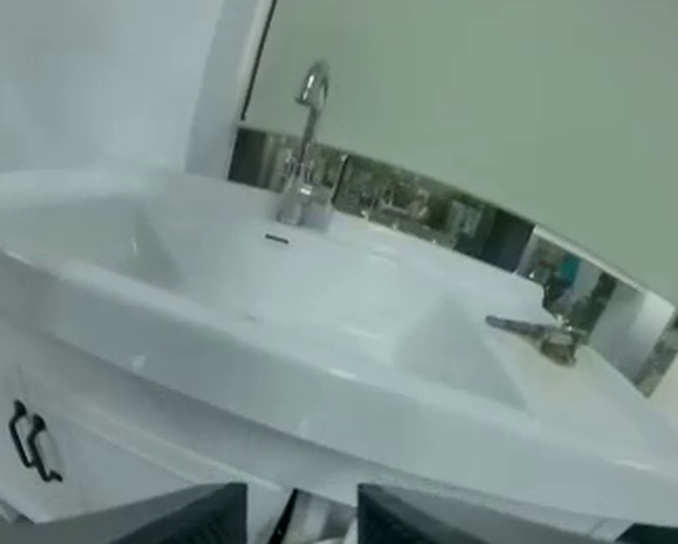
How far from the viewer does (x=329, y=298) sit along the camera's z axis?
1.679 ft

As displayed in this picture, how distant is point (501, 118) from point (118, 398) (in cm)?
88.3

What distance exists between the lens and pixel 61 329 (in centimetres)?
15.3

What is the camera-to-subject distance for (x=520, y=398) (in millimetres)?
233

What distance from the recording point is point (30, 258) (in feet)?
0.48

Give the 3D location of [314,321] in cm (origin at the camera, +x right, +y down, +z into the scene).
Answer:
(-3.9, 8.0, 51.0)

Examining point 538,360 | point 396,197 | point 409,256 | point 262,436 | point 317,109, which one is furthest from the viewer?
point 396,197

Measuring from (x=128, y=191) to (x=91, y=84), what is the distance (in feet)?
1.12

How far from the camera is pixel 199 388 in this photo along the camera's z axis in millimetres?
150

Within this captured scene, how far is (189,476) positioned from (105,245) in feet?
1.28

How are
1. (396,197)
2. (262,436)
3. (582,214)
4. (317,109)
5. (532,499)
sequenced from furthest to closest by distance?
(396,197)
(582,214)
(317,109)
(262,436)
(532,499)

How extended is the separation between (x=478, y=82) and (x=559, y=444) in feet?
2.61

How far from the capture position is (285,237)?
52.3 centimetres

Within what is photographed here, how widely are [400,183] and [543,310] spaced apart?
0.54 metres

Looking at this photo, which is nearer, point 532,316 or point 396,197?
point 532,316

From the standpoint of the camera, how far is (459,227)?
945mm

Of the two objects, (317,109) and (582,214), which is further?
(582,214)

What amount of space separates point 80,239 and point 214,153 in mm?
411

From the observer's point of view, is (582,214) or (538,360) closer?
(538,360)

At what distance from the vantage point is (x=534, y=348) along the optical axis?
0.36 metres

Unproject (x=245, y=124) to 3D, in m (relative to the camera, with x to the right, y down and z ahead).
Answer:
(-0.226, -0.379, 0.761)

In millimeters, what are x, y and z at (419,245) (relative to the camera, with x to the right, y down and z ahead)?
(153, -51, 605)

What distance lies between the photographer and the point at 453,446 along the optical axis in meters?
0.14
